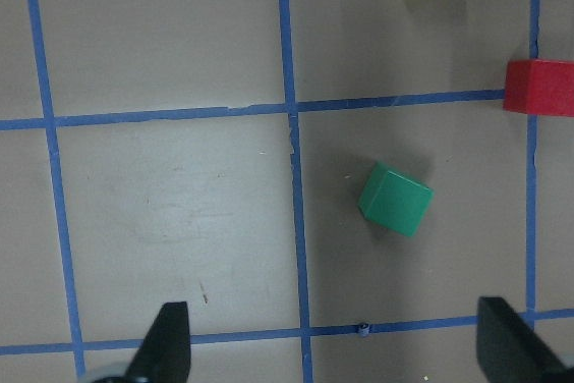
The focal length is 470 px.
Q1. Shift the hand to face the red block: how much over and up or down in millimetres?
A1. Right: 205 millimeters, then up: 75 millimeters.

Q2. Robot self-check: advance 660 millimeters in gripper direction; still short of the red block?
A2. No.

